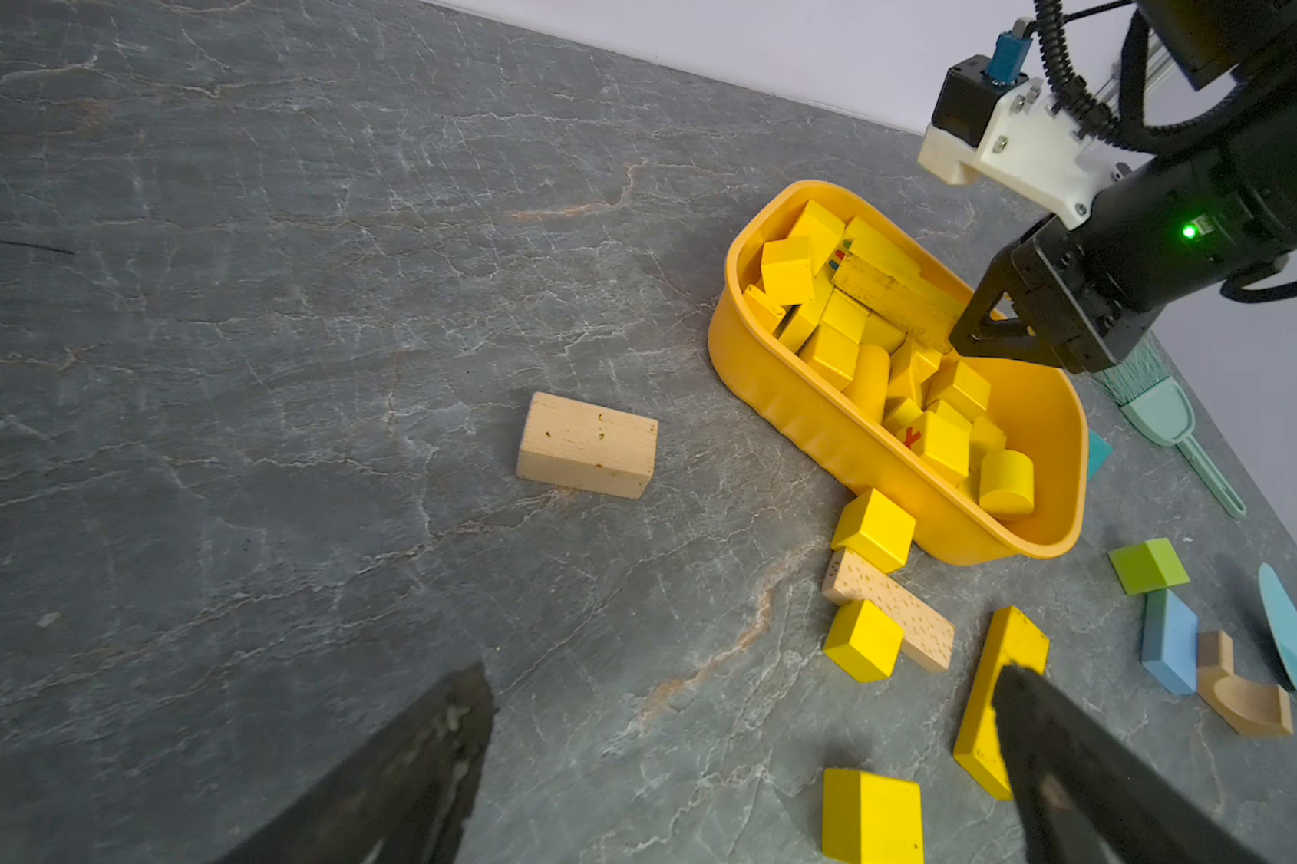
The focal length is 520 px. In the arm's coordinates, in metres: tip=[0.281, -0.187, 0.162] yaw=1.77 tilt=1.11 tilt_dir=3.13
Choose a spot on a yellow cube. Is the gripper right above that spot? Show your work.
Yellow cube: at (870, 817)
Going straight down, the gripper lands at: (580, 746)
Offset right in the image: about 0.115 m
Offset up in the image: about -0.022 m
Image right, in the arm's axes = (cos(yaw), sin(yaw)) = (cos(1.77), sin(1.77)) = (-0.198, 0.980)
Image up, in the arm's axes = (-sin(yaw), cos(yaw)) = (-0.980, -0.198)
Move = offset right * image right + offset up * image up = 0.115 * (-0.198, 0.980) + (-0.022) * (-0.980, -0.198) = (-0.001, 0.117) m
Target = tip + move = (0.281, -0.187) + (-0.001, 0.117) = (0.280, -0.070) m
Length of the move = sqrt((-0.001)^2 + 0.117^2) = 0.117 m
Lined up (within 0.02 m)? 0.117 >= 0.02, so no
